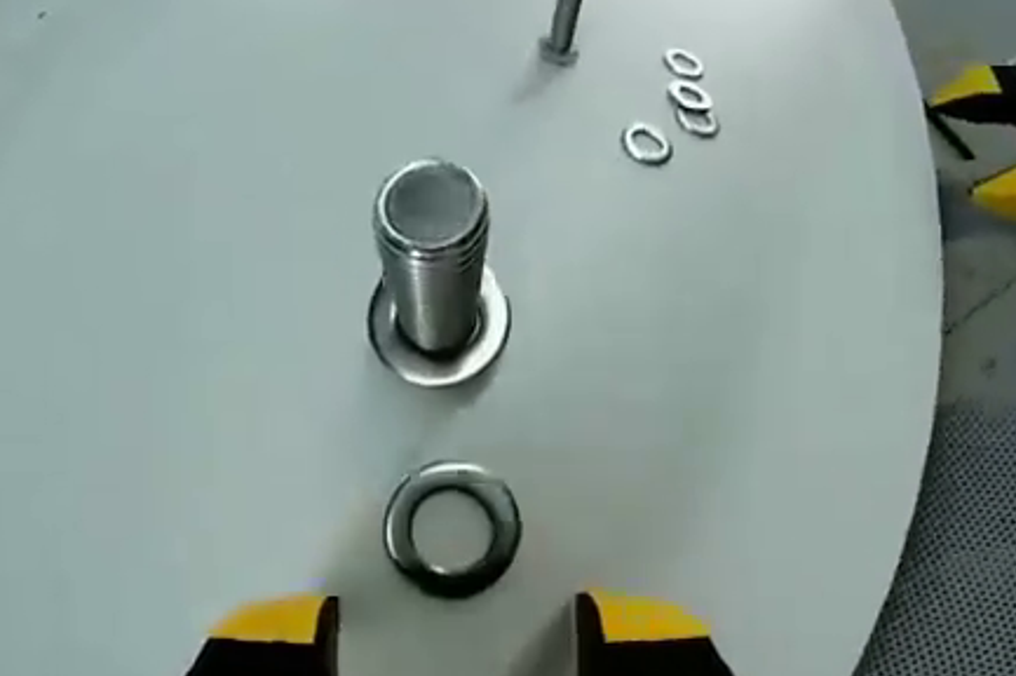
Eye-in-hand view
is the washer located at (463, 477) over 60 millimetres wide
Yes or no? No
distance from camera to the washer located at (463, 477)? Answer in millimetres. 132
